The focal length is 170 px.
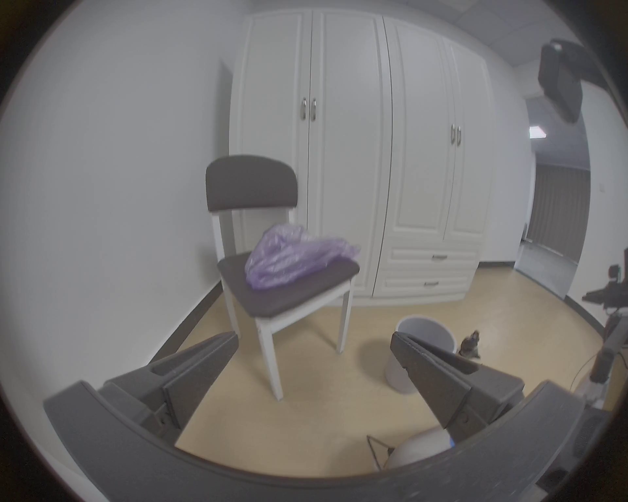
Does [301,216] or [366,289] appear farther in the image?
[366,289]

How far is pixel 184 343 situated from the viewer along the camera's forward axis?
25.92 inches

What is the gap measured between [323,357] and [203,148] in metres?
1.281

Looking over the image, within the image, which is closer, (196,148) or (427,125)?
(427,125)

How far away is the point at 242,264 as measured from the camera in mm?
534

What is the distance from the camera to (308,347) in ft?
2.356

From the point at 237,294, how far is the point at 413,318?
0.630 meters

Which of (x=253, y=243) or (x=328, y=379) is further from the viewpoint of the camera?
(x=253, y=243)

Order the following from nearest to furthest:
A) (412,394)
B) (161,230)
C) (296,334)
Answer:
(412,394)
(161,230)
(296,334)

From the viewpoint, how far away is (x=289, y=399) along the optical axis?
486 mm

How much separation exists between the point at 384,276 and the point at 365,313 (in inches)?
9.86

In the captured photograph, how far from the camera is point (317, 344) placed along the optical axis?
73.9 cm

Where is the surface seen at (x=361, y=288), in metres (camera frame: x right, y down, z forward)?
(0.282, 0.210, 0.962)

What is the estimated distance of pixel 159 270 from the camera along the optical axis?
56.8 centimetres

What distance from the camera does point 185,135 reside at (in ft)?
2.047

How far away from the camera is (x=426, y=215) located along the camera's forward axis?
2.622ft

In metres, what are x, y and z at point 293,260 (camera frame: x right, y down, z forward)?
(-0.047, 0.021, 0.415)

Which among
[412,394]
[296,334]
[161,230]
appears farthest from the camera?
[296,334]

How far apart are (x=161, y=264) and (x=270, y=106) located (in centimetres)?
86.7

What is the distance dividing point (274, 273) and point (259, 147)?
25.67 inches

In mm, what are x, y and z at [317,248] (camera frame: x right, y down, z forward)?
(11, -11, 463)

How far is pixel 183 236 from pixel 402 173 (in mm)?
1129

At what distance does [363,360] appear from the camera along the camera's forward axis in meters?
0.644
